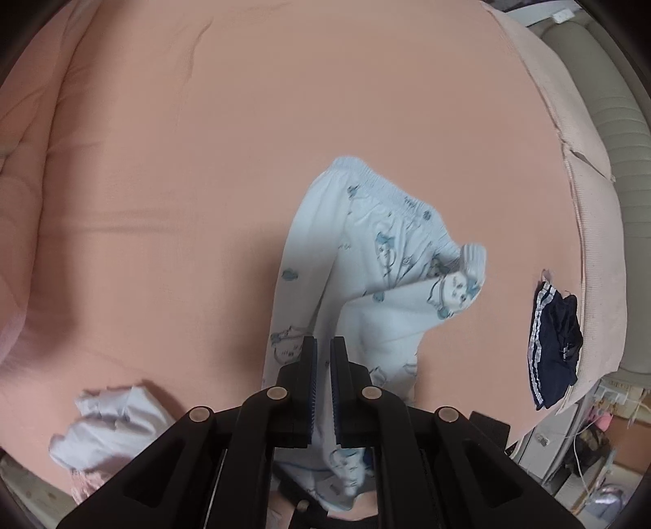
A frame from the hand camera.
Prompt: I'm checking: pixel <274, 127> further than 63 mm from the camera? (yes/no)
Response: yes

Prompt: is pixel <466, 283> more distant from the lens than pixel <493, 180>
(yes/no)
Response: no

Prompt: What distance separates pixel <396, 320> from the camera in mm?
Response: 139 mm

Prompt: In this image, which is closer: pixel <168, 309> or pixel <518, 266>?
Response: pixel <168, 309>

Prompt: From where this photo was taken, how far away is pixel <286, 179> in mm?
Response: 148 mm

